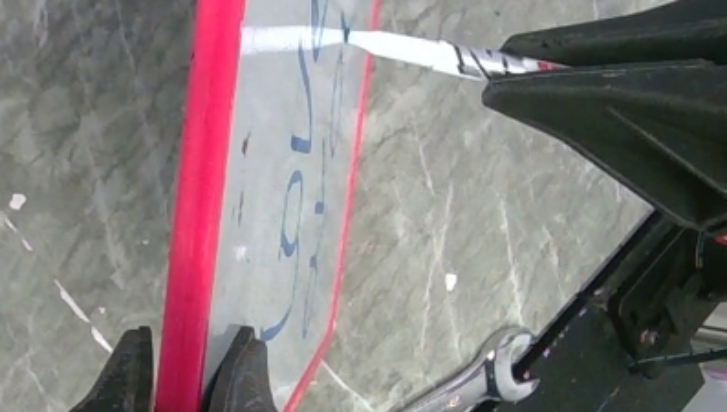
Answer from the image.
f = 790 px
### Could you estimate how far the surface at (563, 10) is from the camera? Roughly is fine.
0.51 metres

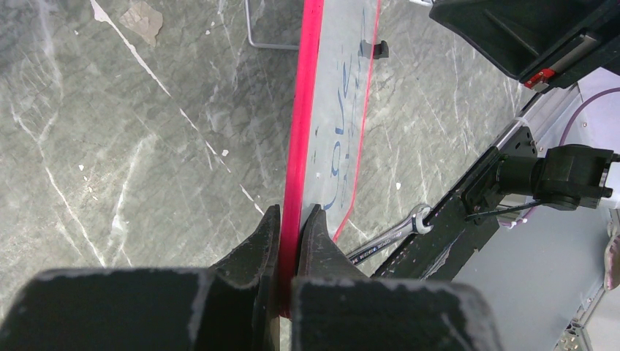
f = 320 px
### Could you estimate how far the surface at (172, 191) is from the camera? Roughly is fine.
0.31 metres

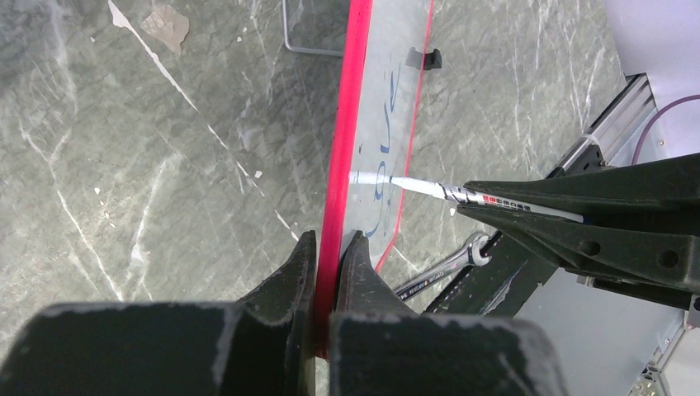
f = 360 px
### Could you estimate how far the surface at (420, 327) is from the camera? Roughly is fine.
0.03 metres

